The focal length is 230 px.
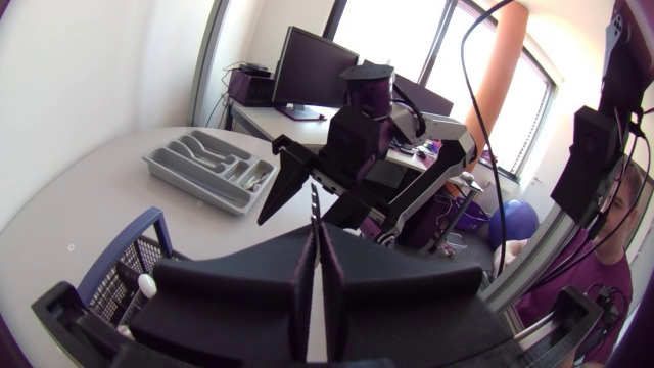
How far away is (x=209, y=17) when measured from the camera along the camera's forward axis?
72.2 cm

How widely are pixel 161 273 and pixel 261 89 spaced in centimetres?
145.8

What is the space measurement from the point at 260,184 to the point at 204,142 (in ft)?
0.966

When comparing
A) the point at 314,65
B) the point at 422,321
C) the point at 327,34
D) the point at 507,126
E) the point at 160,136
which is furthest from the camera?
the point at 507,126

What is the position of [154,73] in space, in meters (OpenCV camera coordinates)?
(-0.720, -0.415, 0.781)

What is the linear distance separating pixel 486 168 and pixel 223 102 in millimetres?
3106

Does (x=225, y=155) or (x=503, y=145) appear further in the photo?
(x=503, y=145)

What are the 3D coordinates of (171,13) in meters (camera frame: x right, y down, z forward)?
(-0.632, -0.662, 0.690)

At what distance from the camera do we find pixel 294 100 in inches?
53.46

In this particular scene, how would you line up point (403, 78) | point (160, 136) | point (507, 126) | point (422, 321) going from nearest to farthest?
point (422, 321) < point (160, 136) < point (403, 78) < point (507, 126)

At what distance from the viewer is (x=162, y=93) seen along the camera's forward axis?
0.909 metres

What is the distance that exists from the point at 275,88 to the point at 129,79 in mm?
778

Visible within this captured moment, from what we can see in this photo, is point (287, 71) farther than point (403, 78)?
No

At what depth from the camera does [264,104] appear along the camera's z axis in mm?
1451

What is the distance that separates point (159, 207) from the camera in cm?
48.1

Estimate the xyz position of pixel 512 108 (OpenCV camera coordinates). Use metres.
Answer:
(2.626, -0.779, 2.225)

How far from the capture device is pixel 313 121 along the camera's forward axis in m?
1.541

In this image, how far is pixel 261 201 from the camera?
65.1cm

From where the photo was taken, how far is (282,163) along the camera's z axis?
0.251 meters

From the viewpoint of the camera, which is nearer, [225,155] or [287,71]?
[225,155]

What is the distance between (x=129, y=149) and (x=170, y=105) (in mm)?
497

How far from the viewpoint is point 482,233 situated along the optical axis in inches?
95.67

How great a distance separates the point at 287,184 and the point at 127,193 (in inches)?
20.90
